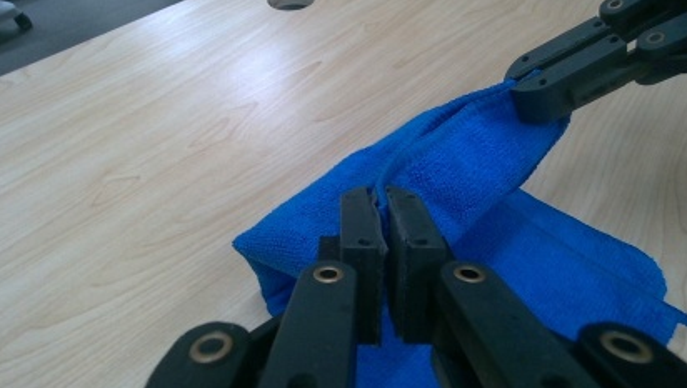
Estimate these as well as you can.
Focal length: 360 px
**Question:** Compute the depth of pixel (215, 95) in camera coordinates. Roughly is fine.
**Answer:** 284 mm.

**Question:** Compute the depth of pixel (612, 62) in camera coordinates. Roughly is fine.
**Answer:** 135 mm.

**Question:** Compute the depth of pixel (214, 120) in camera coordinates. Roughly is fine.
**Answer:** 267 mm.

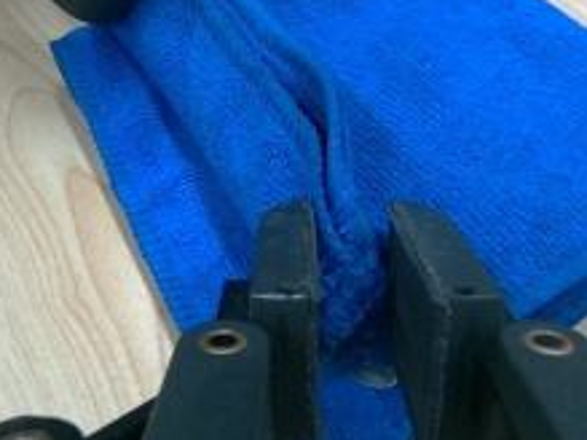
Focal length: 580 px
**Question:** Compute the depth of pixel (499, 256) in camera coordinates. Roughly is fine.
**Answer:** 113 mm.

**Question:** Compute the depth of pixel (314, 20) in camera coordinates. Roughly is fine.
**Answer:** 177 mm.

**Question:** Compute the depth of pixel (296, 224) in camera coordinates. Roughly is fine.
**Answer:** 92 mm.

